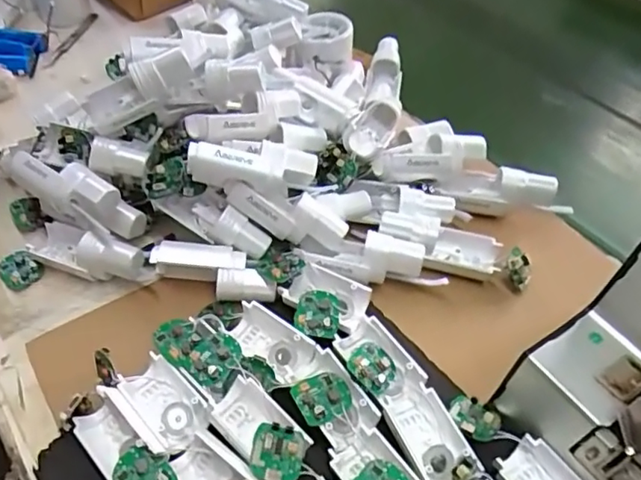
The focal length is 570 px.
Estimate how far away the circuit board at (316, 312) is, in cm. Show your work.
Edge pixels: (316, 289), (316, 337)
Actual size ≈ 3.2 cm
Size in pixels = 337 − 289 = 48 px
Depth = focal length × actual size ÷ size in pixels = 570 × 3.2 ÷ 48 = 38.0 cm
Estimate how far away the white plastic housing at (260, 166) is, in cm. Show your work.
Edge pixels: (187, 167), (317, 164)
Actual size ≈ 9.4 cm
Size in pixels = √((317 − 187)² + (167 − 164)²) = 130 px
Depth = focal length × actual size ÷ size in pixels = 570 × 9.4 ÷ 130 = 41.2 cm
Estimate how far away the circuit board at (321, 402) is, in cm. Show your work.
Edge pixels: (298, 409), (347, 383)
Actual size ≈ 3.3 cm
Size in pixels = √((347 − 298)² + (409 − 383)²) = 55 px
Depth = focal length × actual size ÷ size in pixels = 570 × 3.3 ÷ 55 = 34.2 cm
